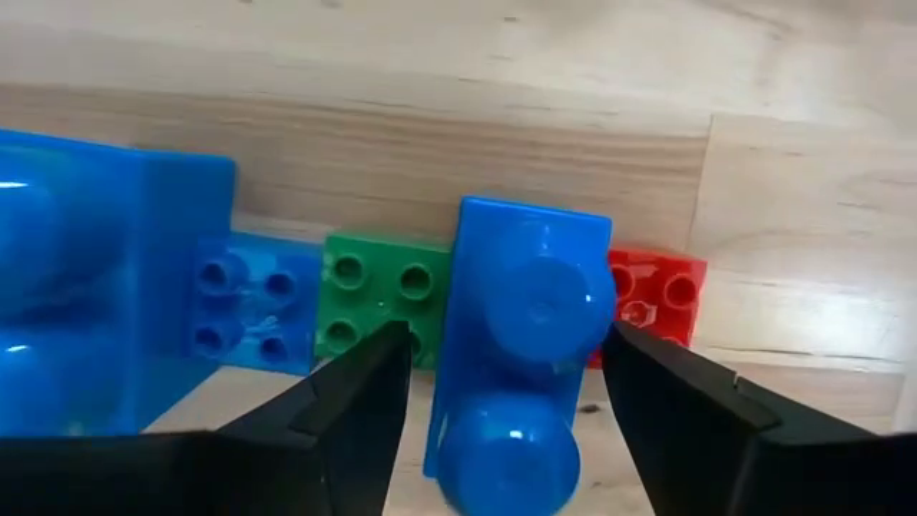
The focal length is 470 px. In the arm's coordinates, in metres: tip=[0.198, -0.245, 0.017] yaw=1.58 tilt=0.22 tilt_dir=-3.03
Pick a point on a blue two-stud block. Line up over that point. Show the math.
Blue two-stud block: pixel (525, 337)
Where the gripper would land: (512, 339)
Error right in the picture ≈ 0.001 m
Error up in the picture ≈ 0.008 m
Picture right, in the arm's axes = (cos(yaw), sin(yaw)) = (cos(1.58), sin(1.58)) = (-0.009, 1.000)
Picture up, in the arm's axes = (-sin(yaw), cos(yaw)) = (-1.000, -0.009)
Move = error right * picture right + error up * picture up = 0.001 * (-0.009, 1.000) + 0.008 * (-1.000, -0.009) = (-0.008, 0.001) m
New position = tip + move = (0.198, -0.245) + (-0.008, 0.001) = (0.190, -0.244) m
Length of the move = sqrt((-0.008)^2 + 0.001^2) = 0.008 m
Lined up before the move (within 0.02 m)? 0.008 < 0.02, so yes
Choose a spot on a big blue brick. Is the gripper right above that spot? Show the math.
Big blue brick: pixel (101, 300)
Where the gripper would land: (512, 339)
Error right in the picture ≈ -0.084 m
Error up in the picture ≈ 0.012 m
Picture right, in the arm's axes = (cos(yaw), sin(yaw)) = (cos(1.58), sin(1.58)) = (-0.009, 1.000)
Picture up, in the arm's axes = (-sin(yaw), cos(yaw)) = (-1.000, -0.009)
Move = error right * picture right + error up * picture up = -0.084 * (-0.009, 1.000) + 0.012 * (-1.000, -0.009) = (-0.011, -0.084) m
New position = tip + move = (0.198, -0.245) + (-0.011, -0.084) = (0.187, -0.329) m
Length of the move = sqrt((-0.011)^2 + (-0.084)^2) = 0.085 m
Lined up (within 0.02 m)? 0.085 >= 0.02, so no
